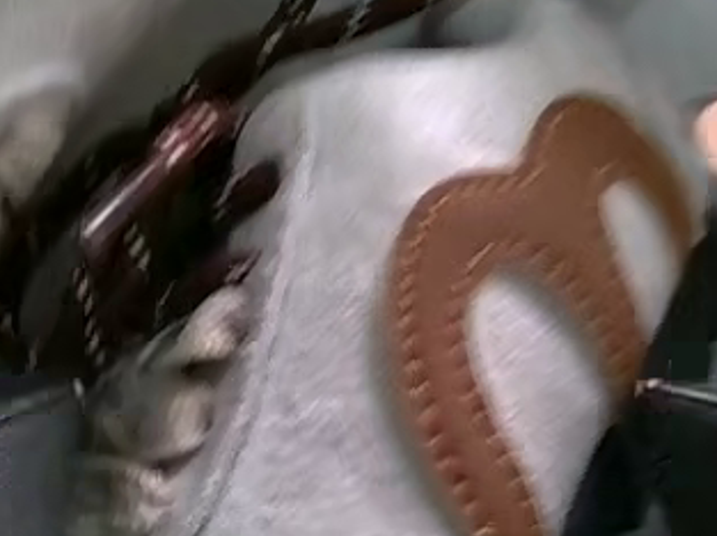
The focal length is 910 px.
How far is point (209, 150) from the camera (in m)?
0.108
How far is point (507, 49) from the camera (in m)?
0.115
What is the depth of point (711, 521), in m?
0.084
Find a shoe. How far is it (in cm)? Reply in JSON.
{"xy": [333, 475], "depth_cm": 9.2}
